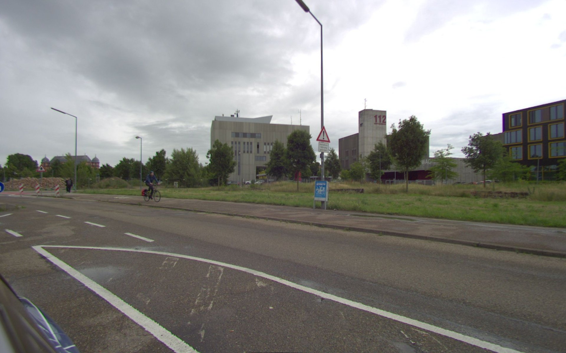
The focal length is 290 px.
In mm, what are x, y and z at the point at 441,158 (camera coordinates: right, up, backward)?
(30618, 3099, -55170)

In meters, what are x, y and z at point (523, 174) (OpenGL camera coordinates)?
(35.84, 0.14, -43.00)

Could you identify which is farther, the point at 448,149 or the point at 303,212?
the point at 448,149

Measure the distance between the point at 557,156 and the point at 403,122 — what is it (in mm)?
51290

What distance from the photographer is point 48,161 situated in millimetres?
29416

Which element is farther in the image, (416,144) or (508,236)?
(416,144)

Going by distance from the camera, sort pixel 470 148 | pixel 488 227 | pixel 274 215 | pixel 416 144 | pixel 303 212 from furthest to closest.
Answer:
pixel 470 148, pixel 416 144, pixel 303 212, pixel 274 215, pixel 488 227

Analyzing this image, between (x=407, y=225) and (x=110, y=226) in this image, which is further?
(x=110, y=226)

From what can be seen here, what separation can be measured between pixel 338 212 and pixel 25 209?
16.9m

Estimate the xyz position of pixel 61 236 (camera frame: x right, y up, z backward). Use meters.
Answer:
(-5.86, -1.59, -7.94)

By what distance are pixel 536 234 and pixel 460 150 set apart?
108ft

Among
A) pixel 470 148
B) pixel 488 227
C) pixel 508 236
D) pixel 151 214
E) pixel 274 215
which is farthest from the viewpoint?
pixel 470 148

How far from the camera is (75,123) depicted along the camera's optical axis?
108 feet

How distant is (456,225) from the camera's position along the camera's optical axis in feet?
25.9

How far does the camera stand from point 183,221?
10.2 m

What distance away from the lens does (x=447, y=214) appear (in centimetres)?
996

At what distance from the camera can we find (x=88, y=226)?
9.66 m

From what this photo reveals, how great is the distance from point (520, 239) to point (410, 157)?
2010 centimetres

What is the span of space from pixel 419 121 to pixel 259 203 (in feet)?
55.8

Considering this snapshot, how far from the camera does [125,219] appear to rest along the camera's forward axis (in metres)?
11.0

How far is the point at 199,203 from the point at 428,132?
19943 mm

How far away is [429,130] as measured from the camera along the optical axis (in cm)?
2551

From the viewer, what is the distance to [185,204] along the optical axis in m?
17.4
